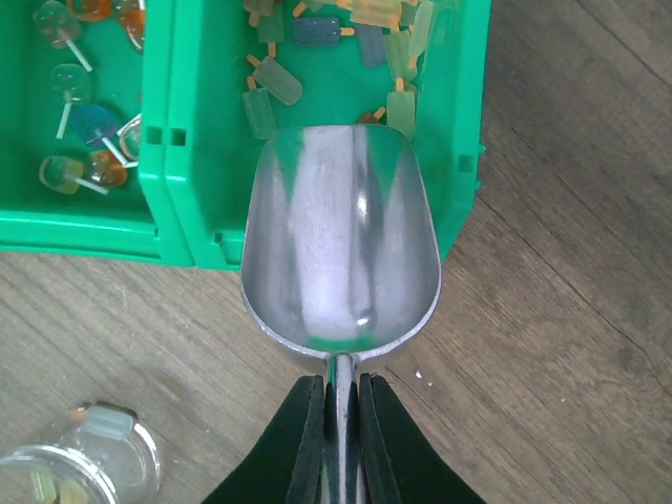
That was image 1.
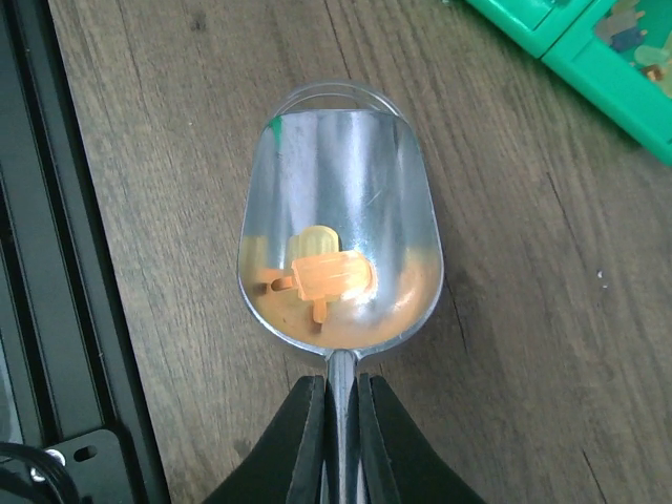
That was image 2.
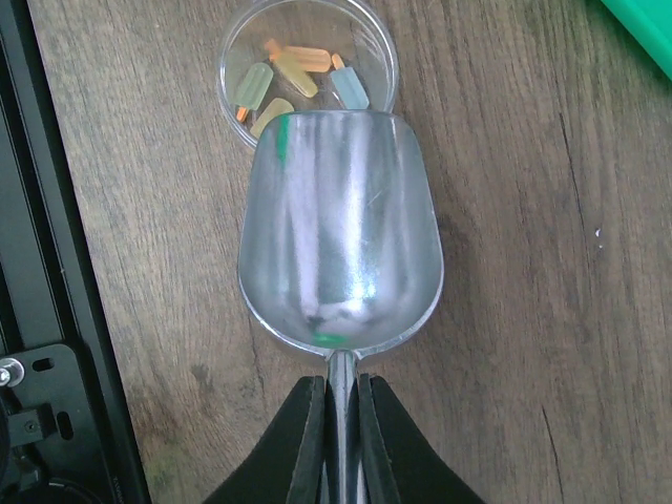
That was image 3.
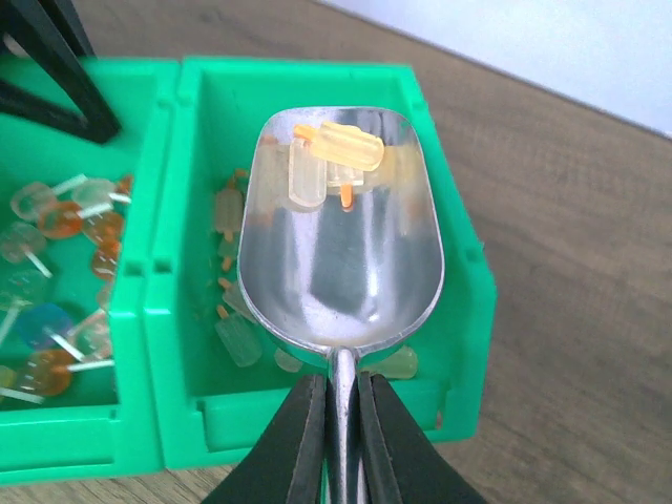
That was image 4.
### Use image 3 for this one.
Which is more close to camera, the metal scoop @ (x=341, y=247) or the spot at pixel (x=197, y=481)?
metal scoop @ (x=341, y=247)

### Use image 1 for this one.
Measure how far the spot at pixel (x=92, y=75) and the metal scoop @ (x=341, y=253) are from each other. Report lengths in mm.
205

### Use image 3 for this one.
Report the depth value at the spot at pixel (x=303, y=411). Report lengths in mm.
73

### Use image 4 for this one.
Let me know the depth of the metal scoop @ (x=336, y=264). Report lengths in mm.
118

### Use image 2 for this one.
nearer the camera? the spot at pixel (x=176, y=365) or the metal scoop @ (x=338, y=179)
metal scoop @ (x=338, y=179)

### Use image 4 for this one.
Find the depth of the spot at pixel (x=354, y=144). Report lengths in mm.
145

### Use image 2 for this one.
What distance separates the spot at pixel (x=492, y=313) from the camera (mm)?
273

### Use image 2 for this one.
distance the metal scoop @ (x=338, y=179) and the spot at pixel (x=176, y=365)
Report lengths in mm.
165

